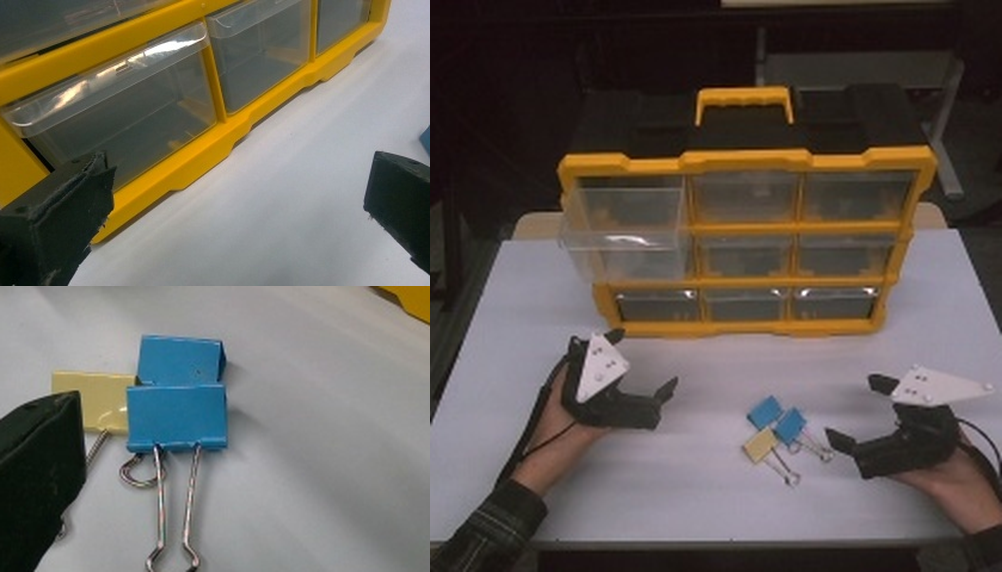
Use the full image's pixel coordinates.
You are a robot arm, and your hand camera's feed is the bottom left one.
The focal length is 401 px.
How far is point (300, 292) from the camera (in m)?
0.251
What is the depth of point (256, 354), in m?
0.215
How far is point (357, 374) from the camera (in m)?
0.199
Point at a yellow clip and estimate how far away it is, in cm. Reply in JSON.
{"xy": [91, 396], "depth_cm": 18.2}
